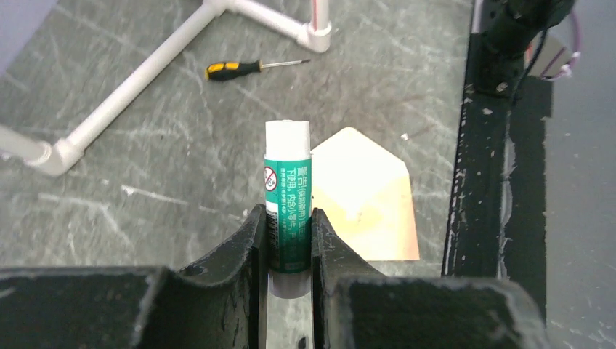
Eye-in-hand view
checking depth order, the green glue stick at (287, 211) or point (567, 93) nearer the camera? the green glue stick at (287, 211)
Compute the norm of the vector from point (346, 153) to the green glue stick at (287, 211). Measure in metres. 0.319 m
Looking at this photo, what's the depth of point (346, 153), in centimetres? 43.2 cm
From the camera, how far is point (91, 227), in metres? 0.405 m
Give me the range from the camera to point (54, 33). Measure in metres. 0.525 m
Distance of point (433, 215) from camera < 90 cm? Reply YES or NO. YES
